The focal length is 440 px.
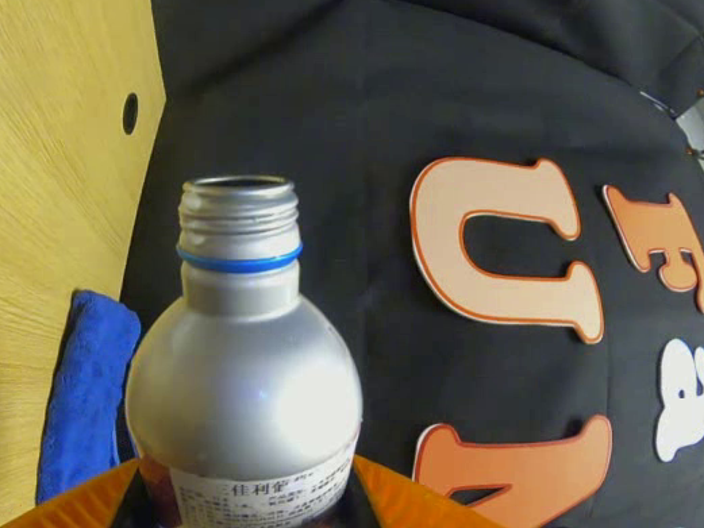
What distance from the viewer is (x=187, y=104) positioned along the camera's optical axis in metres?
0.59

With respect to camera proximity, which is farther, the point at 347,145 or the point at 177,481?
the point at 347,145

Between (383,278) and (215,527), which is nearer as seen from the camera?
(215,527)

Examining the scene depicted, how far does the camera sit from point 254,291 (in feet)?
0.29

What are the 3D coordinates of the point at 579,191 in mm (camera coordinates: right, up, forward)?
(417, 143, 695)

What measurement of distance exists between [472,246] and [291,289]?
20.50 inches

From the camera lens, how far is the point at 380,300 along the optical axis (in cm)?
52.7

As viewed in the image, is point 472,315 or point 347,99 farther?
point 347,99

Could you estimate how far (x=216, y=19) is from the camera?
611 mm

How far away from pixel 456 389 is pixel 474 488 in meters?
0.14

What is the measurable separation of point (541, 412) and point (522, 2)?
86.1cm

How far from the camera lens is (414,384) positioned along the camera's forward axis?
491 millimetres

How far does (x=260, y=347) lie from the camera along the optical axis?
0.09 m

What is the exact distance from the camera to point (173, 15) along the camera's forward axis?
59.3 cm

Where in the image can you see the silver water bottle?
(243, 385)

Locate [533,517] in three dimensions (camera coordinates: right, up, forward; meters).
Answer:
(0.265, -0.362, 0.441)

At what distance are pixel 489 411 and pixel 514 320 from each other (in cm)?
13.6

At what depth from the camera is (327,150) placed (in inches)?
23.53
